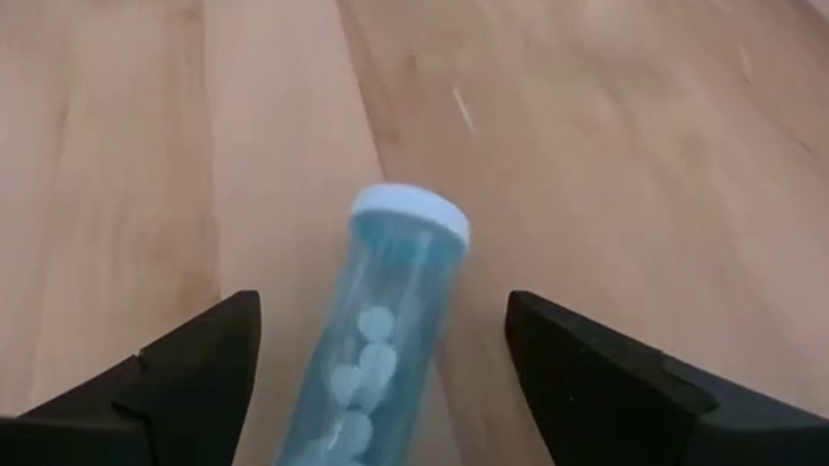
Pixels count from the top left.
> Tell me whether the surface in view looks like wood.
Yes, the surface looks like wood.
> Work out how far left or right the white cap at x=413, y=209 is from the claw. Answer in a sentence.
Relative to the jaws, the side-to-side position of the white cap at x=413, y=209 is 0.4 cm right.
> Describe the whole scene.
A translucent blue tube with a pale lid lies on a light wooden surface, with several round white pieces inside it. Two black gripper fingers reach in from the lower left and lower right, on either side of the tube.
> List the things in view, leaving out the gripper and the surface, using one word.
Tube
